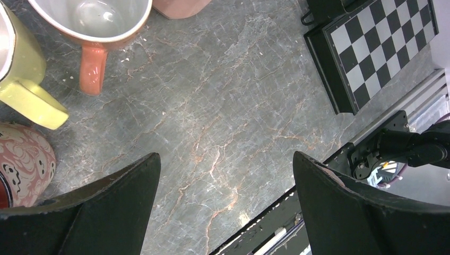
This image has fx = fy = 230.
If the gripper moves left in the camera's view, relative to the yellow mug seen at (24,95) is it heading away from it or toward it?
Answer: toward it
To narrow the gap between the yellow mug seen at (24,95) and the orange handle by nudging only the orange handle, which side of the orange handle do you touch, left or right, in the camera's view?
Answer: right
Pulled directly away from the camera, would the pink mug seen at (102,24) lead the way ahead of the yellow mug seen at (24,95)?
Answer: yes
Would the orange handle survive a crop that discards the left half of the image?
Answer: no
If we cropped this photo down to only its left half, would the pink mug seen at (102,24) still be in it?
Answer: yes
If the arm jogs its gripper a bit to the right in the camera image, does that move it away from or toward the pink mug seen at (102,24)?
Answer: away from
